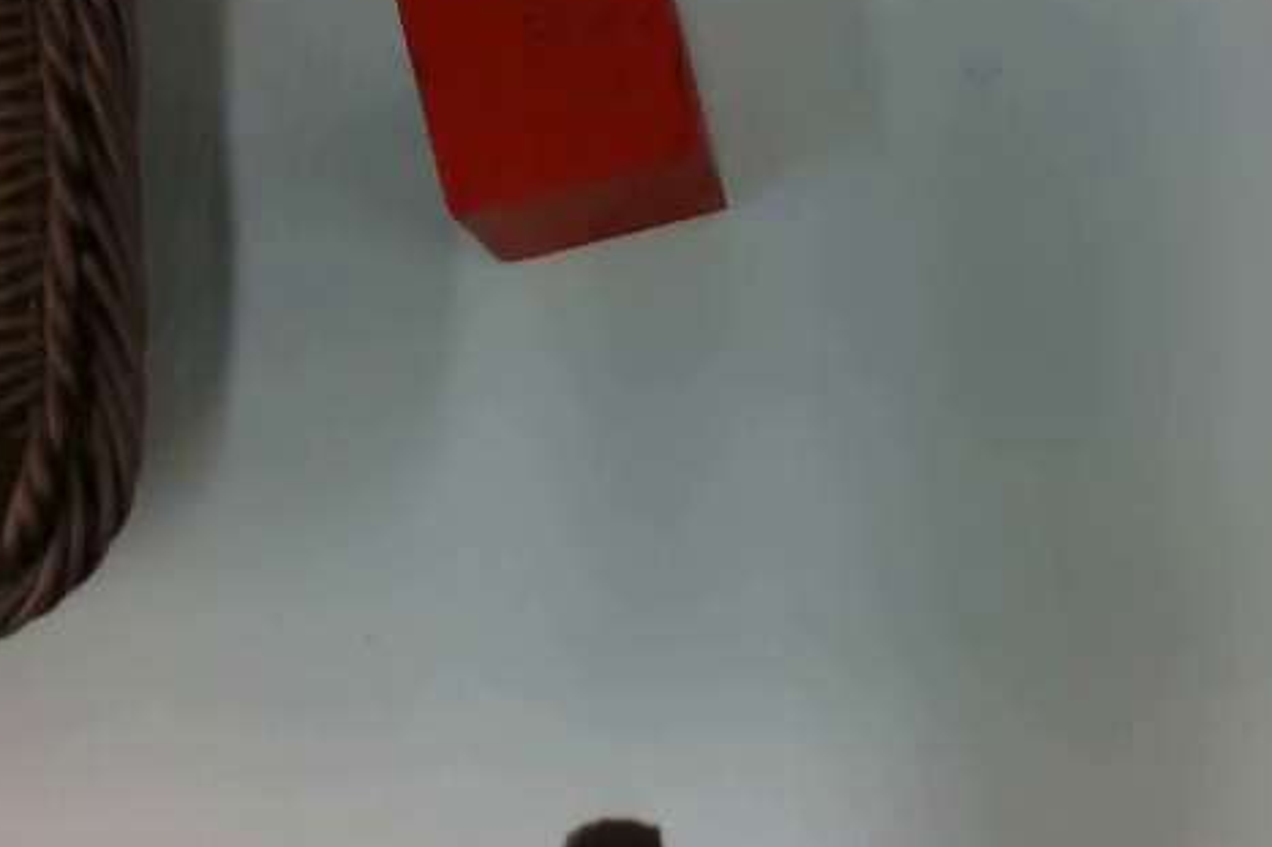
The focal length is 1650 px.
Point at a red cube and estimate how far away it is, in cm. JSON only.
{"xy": [554, 72], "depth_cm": 30.3}
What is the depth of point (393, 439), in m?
0.348
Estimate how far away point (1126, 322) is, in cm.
33.9
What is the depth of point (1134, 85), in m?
0.343
